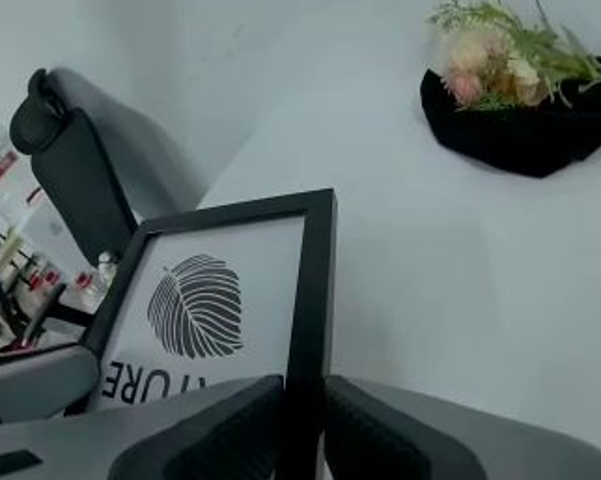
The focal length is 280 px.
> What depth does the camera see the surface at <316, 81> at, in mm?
About 419 mm.
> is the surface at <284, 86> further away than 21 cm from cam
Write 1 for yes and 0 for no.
1
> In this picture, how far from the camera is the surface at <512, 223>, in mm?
About 193 mm.
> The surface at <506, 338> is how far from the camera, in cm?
About 14.8 cm.
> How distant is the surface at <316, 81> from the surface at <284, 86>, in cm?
About 5.9 cm.
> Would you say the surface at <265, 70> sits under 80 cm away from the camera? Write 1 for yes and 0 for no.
1
